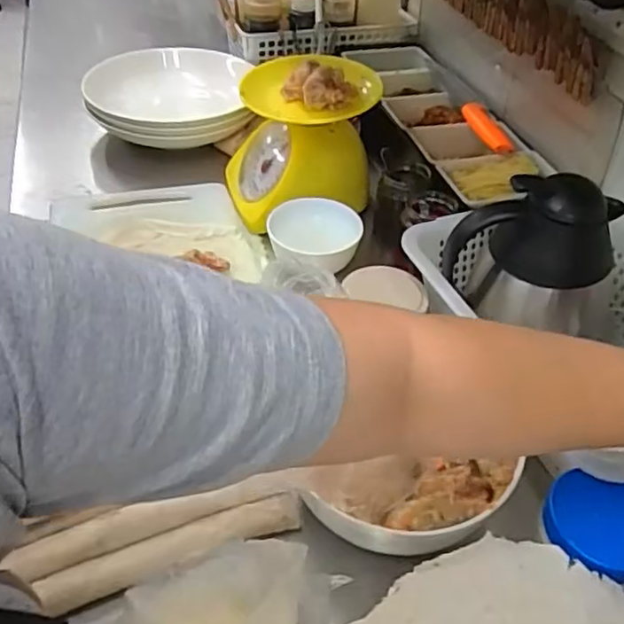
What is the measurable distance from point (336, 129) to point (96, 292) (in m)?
0.588

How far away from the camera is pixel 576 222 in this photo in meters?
0.526

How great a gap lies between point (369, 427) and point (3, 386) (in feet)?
0.530

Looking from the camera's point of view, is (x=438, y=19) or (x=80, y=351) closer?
(x=80, y=351)

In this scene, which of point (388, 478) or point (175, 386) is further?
point (388, 478)

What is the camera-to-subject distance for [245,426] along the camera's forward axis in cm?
24.1

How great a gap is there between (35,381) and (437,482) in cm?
33.1

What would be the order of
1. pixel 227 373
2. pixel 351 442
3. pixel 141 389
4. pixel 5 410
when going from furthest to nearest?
pixel 351 442 → pixel 227 373 → pixel 141 389 → pixel 5 410

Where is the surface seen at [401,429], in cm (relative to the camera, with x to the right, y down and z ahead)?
(4.1, 5.3, 30.0)

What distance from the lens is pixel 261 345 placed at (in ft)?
0.810

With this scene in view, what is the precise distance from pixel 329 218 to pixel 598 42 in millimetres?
340

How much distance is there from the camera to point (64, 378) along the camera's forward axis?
0.638ft

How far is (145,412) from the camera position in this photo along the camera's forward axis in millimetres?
216

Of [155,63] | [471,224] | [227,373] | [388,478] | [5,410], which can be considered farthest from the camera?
[155,63]

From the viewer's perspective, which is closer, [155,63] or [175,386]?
[175,386]

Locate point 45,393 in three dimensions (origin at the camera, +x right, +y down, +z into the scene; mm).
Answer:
(-77, 23, 192)

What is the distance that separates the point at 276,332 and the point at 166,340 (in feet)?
0.157

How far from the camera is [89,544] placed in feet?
1.549

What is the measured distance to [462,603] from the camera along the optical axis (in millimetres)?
352

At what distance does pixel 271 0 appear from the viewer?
982mm

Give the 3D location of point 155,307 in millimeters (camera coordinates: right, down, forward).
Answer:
(-53, -2, 220)

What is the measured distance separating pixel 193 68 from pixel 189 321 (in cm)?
87.7

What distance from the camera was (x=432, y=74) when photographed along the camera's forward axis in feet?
3.154
